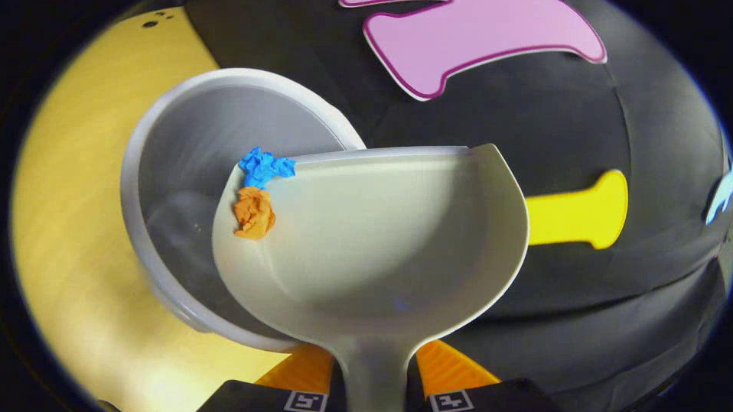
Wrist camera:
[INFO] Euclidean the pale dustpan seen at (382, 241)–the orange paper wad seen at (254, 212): 10 centimetres
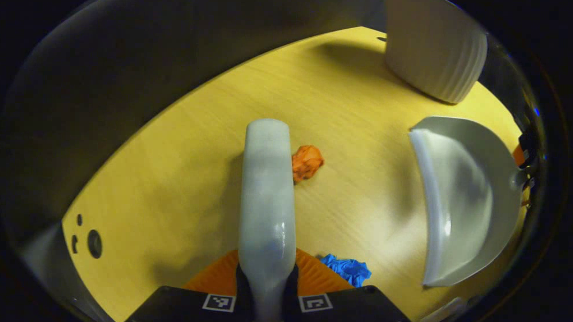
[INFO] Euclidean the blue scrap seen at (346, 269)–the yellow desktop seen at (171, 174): 22 centimetres
